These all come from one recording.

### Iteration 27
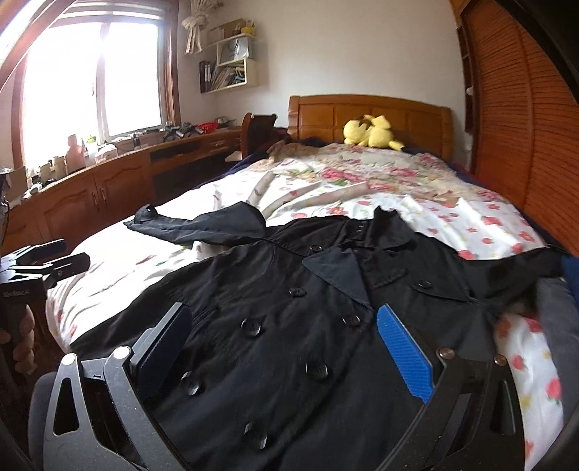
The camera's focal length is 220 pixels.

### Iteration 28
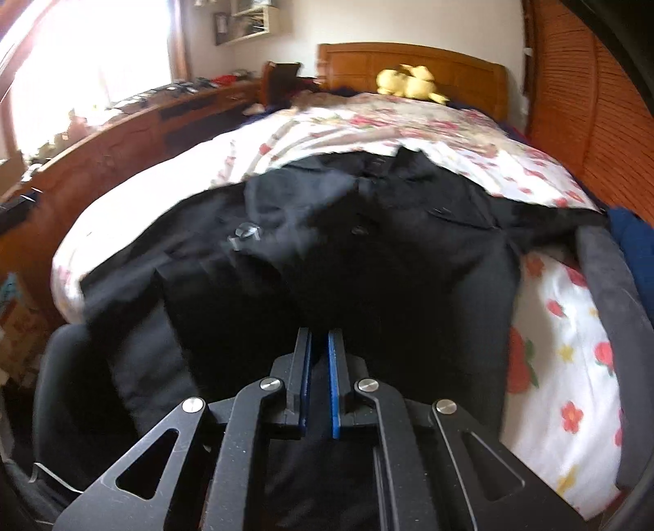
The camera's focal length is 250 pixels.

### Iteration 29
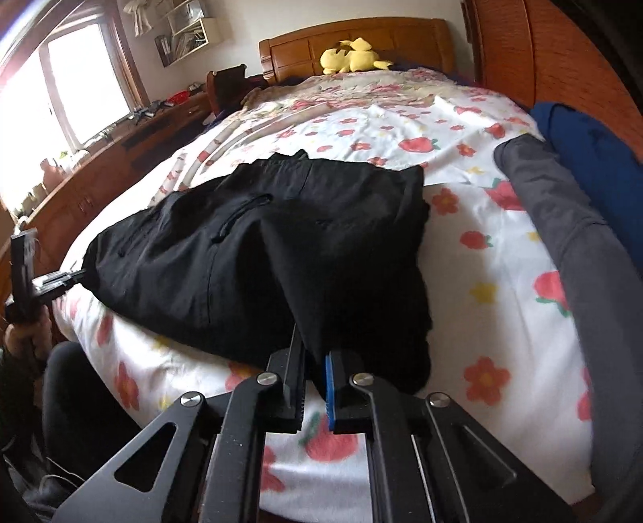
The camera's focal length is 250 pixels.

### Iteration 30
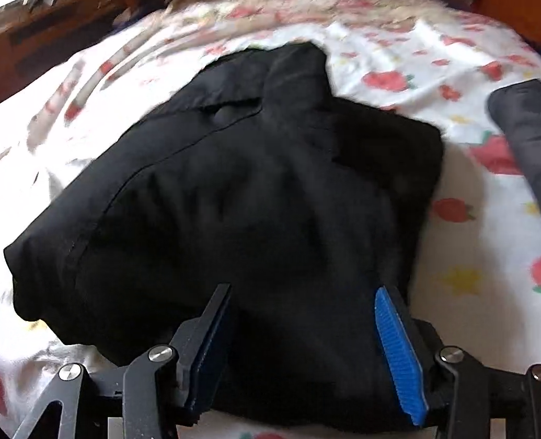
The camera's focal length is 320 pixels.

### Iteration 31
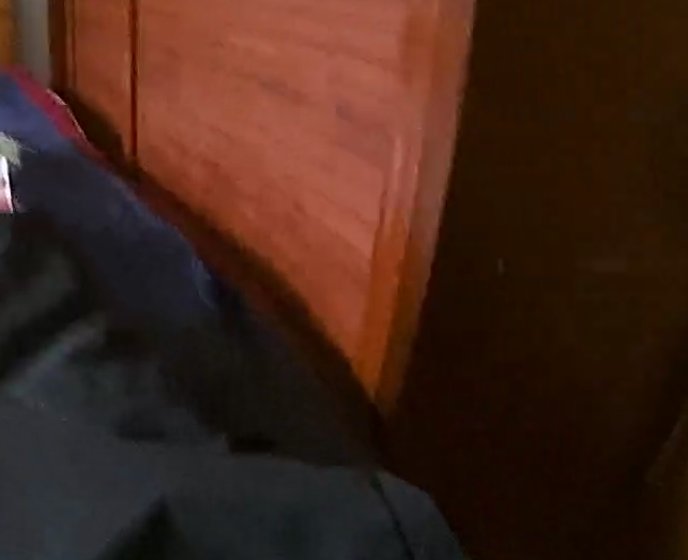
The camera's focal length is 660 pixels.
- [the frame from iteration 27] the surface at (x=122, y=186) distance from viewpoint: 933 mm.
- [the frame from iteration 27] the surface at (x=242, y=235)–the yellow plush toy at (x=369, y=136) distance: 1398 mm.
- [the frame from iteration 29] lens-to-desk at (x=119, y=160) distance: 954 mm.
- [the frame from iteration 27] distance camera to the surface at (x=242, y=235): 425 mm.
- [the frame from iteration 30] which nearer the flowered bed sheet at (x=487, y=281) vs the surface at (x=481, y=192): The flowered bed sheet at (x=487, y=281).
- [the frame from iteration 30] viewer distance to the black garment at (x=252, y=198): 156 mm.
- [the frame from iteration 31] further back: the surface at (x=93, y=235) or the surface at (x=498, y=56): The surface at (x=93, y=235).
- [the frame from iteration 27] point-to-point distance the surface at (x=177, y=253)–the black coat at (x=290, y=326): 289 mm.
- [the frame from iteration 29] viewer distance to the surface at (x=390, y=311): 143 mm.
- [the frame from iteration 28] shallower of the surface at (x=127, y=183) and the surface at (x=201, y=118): The surface at (x=127, y=183).
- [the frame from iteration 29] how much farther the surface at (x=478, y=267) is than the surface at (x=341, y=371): 100 mm.
